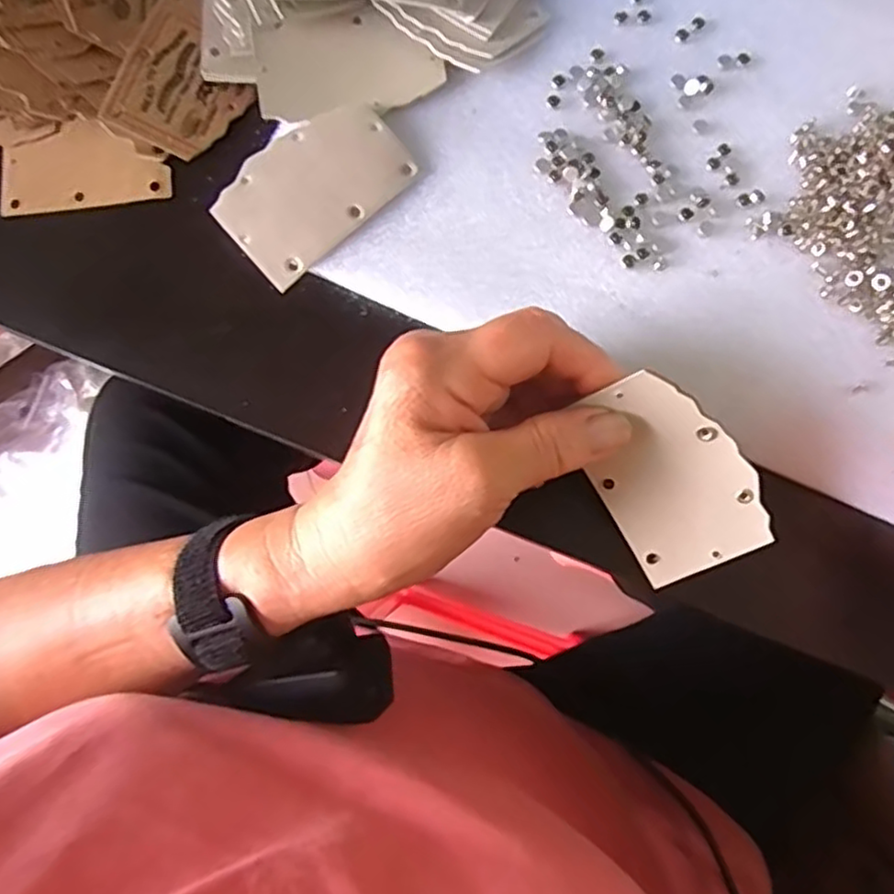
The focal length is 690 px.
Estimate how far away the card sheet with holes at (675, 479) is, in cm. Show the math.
Endpoints: (615, 381), (722, 564)
True size ≈ 8.1 cm
Size in pixels = √((722 − 615)² + (564 − 381)²) = 212 px
Distance = focal length × true size / size in pixels = 690 × 8.1 / 212 = 26.4 cm
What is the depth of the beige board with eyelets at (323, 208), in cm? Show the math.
Endpoints: (239, 248), (385, 123)
True size ≈ 8.6 cm
Size in pixels = √((385 − 239)² + (248 − 123)²) = 192 px
Distance = focal length × true size / size in pixels = 690 × 8.6 / 192 = 30.9 cm
